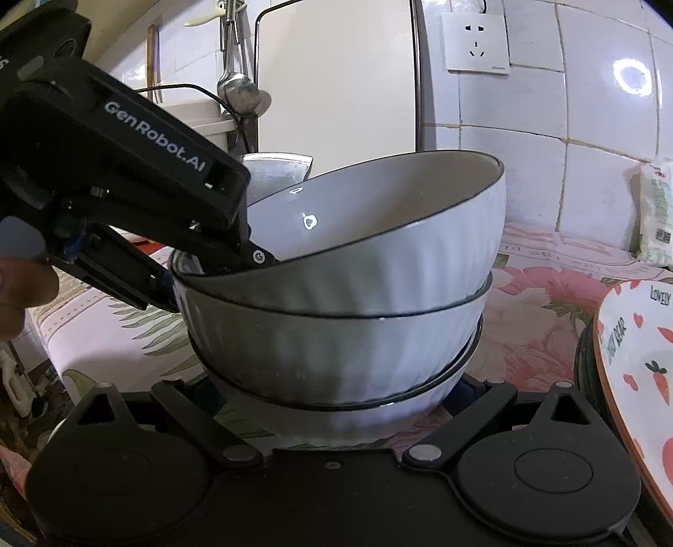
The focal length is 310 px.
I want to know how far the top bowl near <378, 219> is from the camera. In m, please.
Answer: I'd estimate 0.147 meters.
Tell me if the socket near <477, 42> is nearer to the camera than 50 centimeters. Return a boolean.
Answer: True
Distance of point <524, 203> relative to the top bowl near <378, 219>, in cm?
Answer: roughly 33.0 centimeters
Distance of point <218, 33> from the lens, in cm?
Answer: 43.3 centimeters.
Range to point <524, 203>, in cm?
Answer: Roughly 35.6 centimeters from the viewpoint.
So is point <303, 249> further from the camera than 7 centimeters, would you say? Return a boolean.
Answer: True
